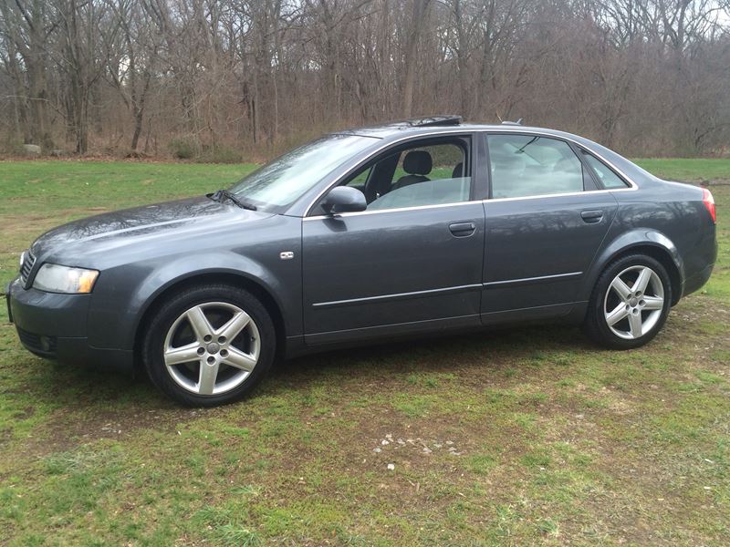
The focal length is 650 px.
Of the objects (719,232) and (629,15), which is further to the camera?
(629,15)

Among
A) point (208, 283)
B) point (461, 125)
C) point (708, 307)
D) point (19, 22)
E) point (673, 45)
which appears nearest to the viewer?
point (208, 283)

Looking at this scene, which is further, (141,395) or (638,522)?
(141,395)

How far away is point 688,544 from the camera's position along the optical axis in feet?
8.32

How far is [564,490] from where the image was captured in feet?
9.47

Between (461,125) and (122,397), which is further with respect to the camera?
(461,125)

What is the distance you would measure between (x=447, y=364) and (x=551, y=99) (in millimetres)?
29332

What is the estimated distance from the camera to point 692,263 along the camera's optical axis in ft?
15.5

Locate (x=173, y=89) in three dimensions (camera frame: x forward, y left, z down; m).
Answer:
(28.02, 8.20, -7.89)

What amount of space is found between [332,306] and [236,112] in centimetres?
2626

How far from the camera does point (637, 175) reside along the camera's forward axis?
4688 mm

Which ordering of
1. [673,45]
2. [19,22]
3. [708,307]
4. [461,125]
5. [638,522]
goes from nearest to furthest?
[638,522], [461,125], [708,307], [19,22], [673,45]

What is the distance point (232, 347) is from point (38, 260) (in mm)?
1171

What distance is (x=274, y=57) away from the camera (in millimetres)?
28984

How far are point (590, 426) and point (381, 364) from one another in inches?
55.6

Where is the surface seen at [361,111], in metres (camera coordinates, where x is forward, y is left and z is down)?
(28.98, 0.14, -7.19)

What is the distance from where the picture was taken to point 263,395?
3857 mm

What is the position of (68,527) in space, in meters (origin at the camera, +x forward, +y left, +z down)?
(2.59, 1.17, 1.01)

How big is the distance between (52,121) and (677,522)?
31.7m

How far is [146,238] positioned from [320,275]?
38.9 inches

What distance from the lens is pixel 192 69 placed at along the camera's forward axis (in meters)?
27.1

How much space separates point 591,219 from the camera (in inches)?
173

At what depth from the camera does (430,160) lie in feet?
14.7
